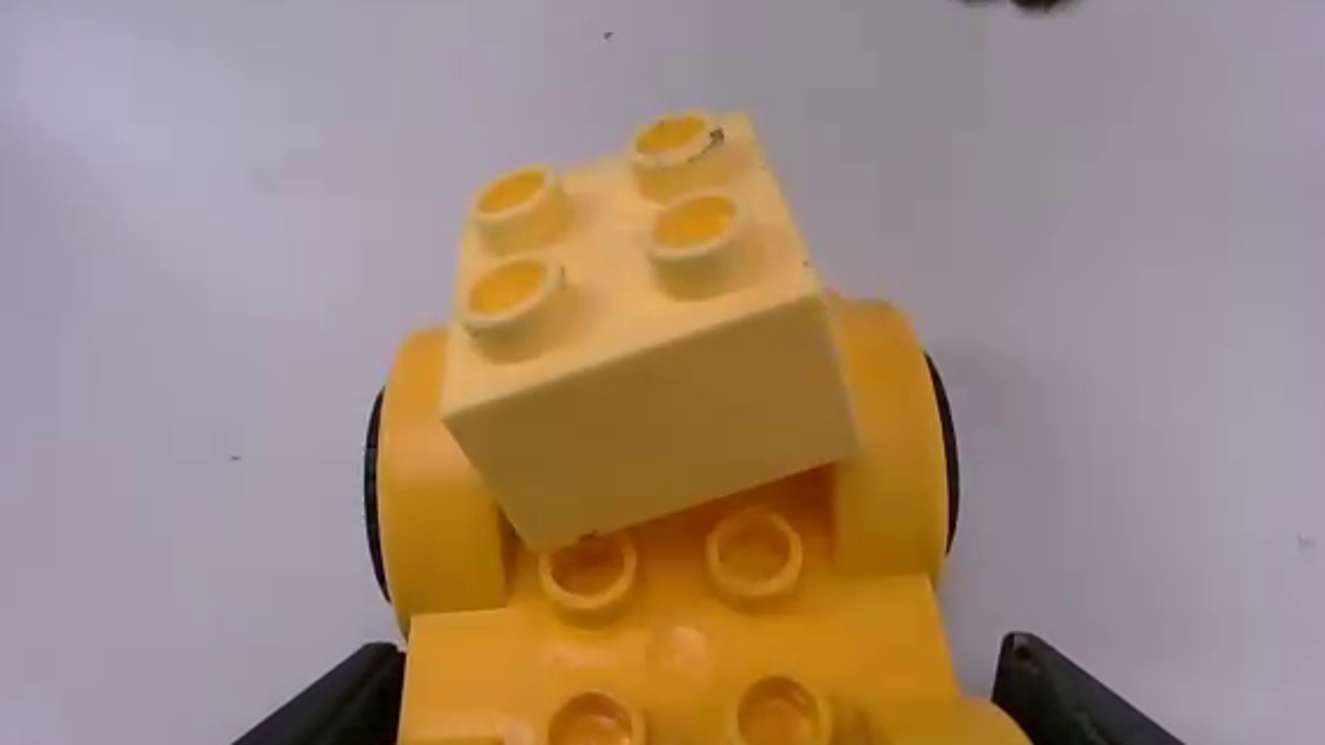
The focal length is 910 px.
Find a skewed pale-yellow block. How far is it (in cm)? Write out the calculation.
Location: (657, 395)
Edges: (441, 385), (813, 270)
Span in the image = sqrt((813 - 441)^2 + (385 - 270)^2) = 389 px
True span: about 3.2 cm
Depth = focal length * true span / span in the image = 910 * 3.2 / 389 = 7.5 cm
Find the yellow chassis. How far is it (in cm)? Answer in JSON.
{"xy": [676, 662], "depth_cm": 8.4}
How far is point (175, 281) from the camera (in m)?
0.15
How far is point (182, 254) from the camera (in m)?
0.15
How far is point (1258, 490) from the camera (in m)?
0.12
